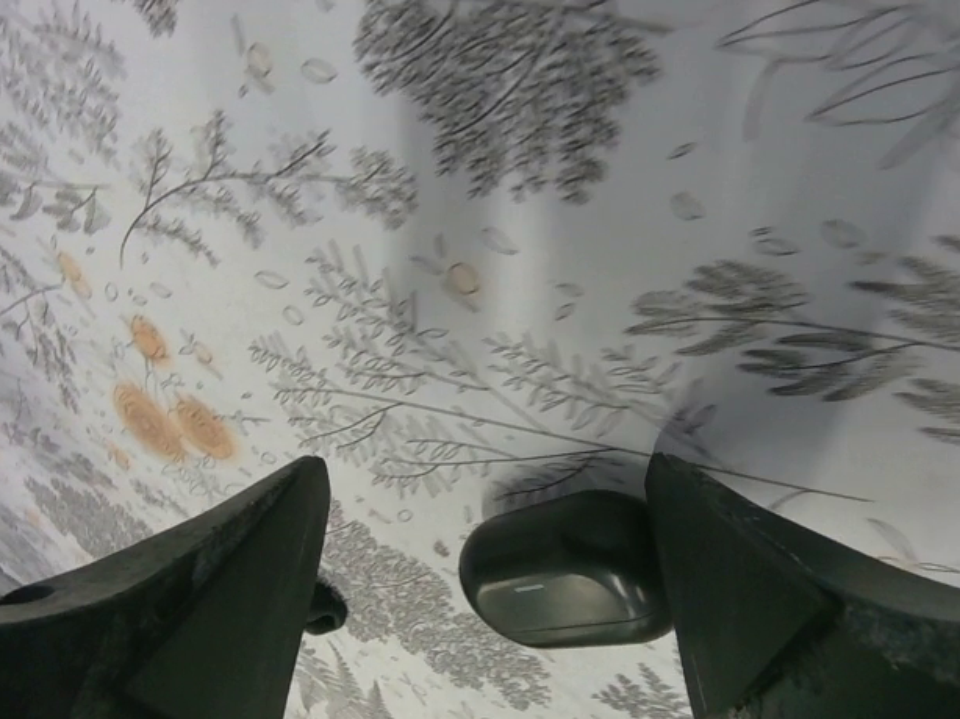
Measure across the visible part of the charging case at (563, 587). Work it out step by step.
Real size ≈ 3.6 cm
Edge pixels: (545, 502), (576, 646)
Apparent size = √((576 - 545)² + (646 - 502)²) = 147 px
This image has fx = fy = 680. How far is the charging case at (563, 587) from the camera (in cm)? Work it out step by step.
Distance from the camera = focal length × real size / apparent size = 680 × 3.6 / 147 = 16.7 cm
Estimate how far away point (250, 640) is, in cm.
10.0
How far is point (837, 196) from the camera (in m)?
0.104
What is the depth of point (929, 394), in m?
0.113
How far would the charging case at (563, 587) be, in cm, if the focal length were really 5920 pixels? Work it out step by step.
Distance from the camera = focal length × real size / apparent size = 5920 × 3.6 / 147 = 145.0 cm
